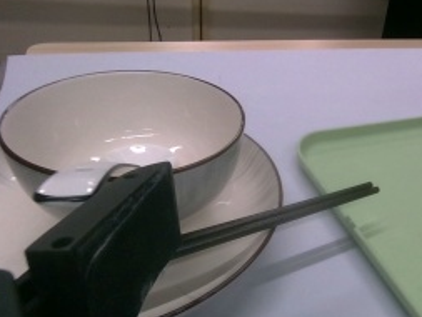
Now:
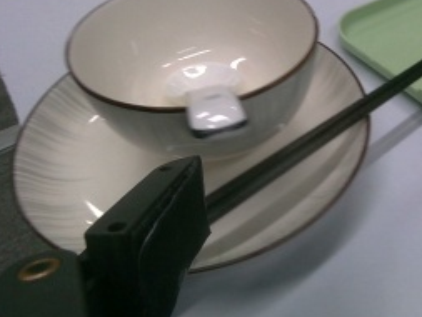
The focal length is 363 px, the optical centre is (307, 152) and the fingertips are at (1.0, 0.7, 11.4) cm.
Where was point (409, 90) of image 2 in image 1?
[340, 215]
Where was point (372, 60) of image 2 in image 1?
[317, 180]
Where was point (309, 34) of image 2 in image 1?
[236, 127]
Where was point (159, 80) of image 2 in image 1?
[99, 153]
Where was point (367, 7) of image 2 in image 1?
[332, 132]
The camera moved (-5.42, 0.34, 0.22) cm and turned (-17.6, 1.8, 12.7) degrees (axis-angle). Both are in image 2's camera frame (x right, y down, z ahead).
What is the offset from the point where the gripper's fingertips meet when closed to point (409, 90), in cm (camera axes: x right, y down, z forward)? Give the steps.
Same point in image 1: (340, 215)
Lens distortion: small
Corrected for the turn = (340, 215) rotated by (17.6, -1.8, -12.7) degrees = (329, 96)
Shift in x = 329 - 409 = -80 px
Pixels from centre = 329 - 307 = 22 px
Depth = (focal length × move right - pixels from centre × move ahead) / shift = (363 × (-5.42) - 22 × 0.22) / (-80) = (-1967.46 - 4.84) / (-80) = -1972.3 / (-80) = 24.7 cm
Right of the camera = (x - centre x) × depth / focal length = (409 - 307) × 24.7 / 363 = 6.9 cm
Down from the camera = (y - centre y) × depth / focal length = (90 - 152) × 24.7 / 363 = -4.2 cm
From the fingertips = (right, down, depth) - fingertips = (6.9, -4.2, 24.7) - (1.0, 0.7, 11.4) = (5.9, -4.9, 13.3) cm
Would the fingertips close on that exact spot? no
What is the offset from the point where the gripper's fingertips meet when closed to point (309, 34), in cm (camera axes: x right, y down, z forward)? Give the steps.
Same point in image 1: (236, 127)
Lens distortion: small
Corrected for the turn = (236, 127) rotated by (17.6, -1.8, -12.7) degrees = (202, 29)
Shift in x = 202 - 309 = -107 px
Pixels from centre = 202 - 307 = -105 px
Depth = (focal length × move right - pixels from centre × move ahead) / shift = (363 × (-5.42) - (-105) × 0.22) / (-107) = (-1967.46 - (-23.1)) / (-107) = -1944.36 / (-107) = 18.2 cm
Right of the camera = (x - centre x) × depth / focal length = (309 - 307) × 18.2 / 363 = 0.1 cm
Down from the camera = (y - centre y) × depth / focal length = (34 - 152) × 18.2 / 363 = -5.9 cm
From the fingertips = (right, down, depth) - fingertips = (0.1, -5.9, 18.2) - (1.0, 0.7, 11.4) = (-0.9, -6.6, 6.8) cm
Would the fingertips close on that exact spot? no
